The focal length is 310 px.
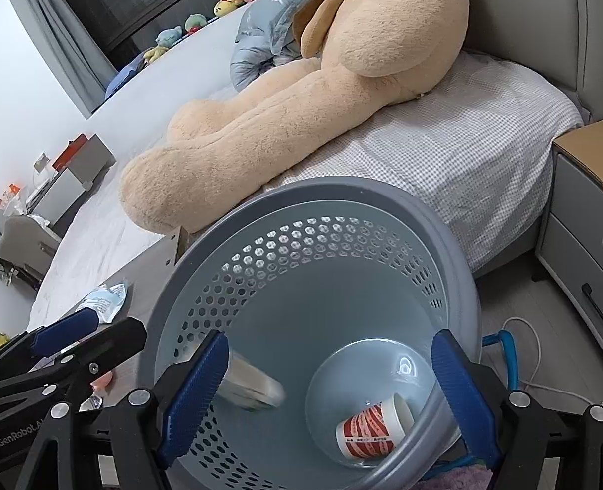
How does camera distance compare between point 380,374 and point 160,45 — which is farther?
point 160,45

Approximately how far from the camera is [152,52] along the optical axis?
1.488 metres

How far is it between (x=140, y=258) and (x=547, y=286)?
91.5 cm

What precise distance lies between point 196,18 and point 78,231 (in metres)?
1.488

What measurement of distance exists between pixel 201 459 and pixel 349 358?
10.55 inches

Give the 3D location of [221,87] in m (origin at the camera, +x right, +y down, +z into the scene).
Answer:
(-0.483, -0.921, 1.580)

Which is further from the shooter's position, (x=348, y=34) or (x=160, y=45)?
(x=160, y=45)

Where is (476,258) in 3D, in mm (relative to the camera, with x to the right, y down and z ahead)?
(327, 23, 506)

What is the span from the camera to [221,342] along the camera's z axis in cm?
11.0

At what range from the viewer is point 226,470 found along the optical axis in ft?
0.596

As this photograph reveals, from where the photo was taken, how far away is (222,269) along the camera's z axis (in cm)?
30.2

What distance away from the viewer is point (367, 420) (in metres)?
0.292

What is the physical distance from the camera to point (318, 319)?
372 mm

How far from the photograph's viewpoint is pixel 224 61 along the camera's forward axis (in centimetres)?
148.3

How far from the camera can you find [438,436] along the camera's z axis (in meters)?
0.100

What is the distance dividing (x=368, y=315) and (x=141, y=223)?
0.407 m

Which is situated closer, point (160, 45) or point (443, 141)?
point (443, 141)

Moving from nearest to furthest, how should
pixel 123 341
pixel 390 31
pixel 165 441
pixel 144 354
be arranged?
pixel 165 441 < pixel 123 341 < pixel 144 354 < pixel 390 31

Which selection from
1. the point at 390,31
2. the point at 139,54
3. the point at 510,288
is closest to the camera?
the point at 390,31

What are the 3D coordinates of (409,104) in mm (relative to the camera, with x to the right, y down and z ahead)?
(210, -285, 540)

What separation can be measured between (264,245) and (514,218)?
0.452 metres

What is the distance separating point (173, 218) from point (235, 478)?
411mm

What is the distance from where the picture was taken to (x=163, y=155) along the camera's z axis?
1.526ft
